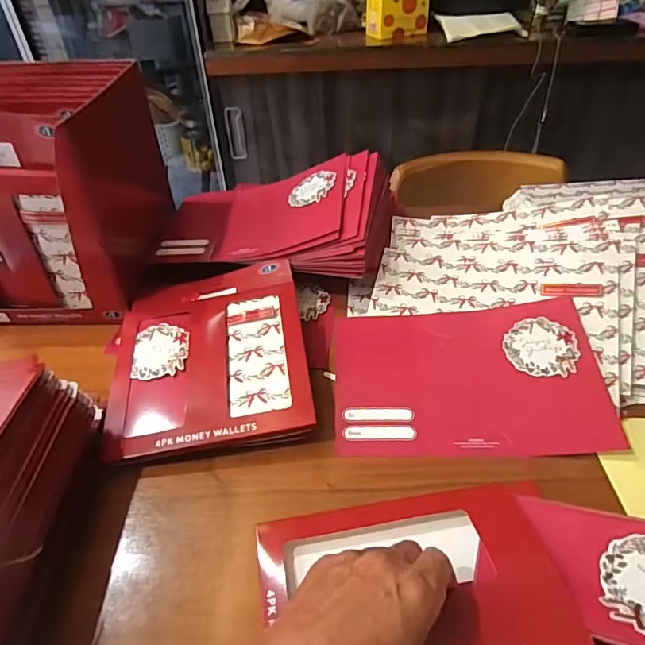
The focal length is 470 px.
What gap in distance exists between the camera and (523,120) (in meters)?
1.188

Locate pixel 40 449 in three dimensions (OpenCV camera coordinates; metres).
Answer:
(-0.206, 0.093, 0.346)

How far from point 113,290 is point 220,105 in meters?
0.838

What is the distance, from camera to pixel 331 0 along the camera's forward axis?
1152mm

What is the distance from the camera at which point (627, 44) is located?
3.581 ft

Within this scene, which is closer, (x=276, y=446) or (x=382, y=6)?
(x=276, y=446)

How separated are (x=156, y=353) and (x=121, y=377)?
0.040 metres

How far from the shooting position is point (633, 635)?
0.297 meters

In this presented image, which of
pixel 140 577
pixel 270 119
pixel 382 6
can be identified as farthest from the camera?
pixel 270 119

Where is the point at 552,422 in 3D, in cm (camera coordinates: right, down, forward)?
(21.3, 9.3, 43.9)

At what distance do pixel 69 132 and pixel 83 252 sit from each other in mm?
125

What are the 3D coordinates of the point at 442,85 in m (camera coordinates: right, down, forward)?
(0.302, -0.600, 1.196)

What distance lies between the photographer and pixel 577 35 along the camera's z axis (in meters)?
1.123

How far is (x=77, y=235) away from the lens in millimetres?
490

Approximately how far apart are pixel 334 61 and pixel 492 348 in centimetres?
94.4

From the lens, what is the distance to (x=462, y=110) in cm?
122.2

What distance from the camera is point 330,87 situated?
1.188m

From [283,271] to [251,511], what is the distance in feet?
0.886

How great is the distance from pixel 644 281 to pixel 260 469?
17.14 inches

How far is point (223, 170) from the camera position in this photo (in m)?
1.298

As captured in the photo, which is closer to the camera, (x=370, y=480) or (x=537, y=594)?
(x=537, y=594)

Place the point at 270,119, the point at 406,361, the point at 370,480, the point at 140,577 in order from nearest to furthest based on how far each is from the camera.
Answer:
the point at 140,577, the point at 370,480, the point at 406,361, the point at 270,119
